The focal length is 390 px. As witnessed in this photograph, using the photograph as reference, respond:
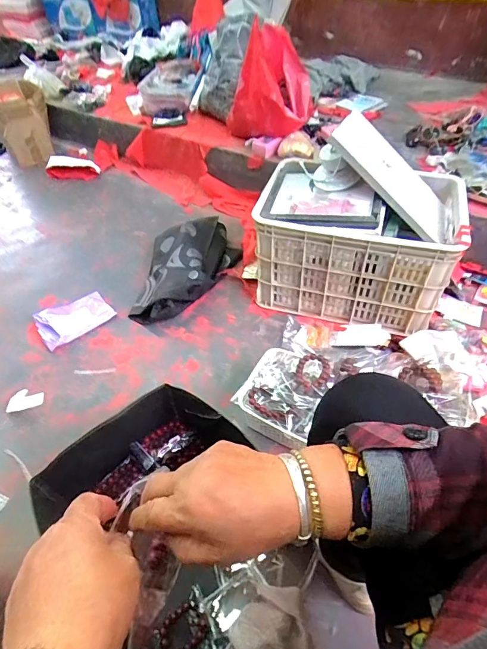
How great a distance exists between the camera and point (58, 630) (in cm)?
19.7

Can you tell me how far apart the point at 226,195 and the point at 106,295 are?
70.9 centimetres

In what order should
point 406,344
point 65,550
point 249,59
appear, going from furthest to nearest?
point 249,59, point 406,344, point 65,550

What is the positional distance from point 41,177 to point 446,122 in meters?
1.820

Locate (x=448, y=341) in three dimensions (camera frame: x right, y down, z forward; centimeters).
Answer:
(51.3, 4.3, 98.6)

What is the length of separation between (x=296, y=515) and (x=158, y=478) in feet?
0.350

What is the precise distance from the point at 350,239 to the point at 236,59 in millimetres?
1248

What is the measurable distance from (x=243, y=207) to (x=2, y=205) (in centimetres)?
105.3

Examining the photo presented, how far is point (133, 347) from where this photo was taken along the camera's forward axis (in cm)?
110.7

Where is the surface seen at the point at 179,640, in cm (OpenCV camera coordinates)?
(-10.4, 51.4, 64.0)

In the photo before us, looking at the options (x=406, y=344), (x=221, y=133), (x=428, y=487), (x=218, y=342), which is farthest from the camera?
(x=221, y=133)

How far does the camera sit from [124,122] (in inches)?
73.49

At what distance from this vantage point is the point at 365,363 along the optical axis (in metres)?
0.803

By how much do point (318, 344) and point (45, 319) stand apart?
784mm

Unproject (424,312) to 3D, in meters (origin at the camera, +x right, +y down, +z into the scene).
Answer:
(0.462, -0.031, 1.001)

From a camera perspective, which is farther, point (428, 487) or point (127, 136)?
point (127, 136)

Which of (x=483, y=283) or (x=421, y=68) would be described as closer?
(x=483, y=283)

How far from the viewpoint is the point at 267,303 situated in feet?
3.846

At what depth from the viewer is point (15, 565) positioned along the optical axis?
73.7 cm

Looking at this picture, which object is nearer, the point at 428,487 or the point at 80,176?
the point at 428,487

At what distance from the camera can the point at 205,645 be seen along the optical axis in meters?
0.605

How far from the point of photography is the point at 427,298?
3.179 ft

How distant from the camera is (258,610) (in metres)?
0.534
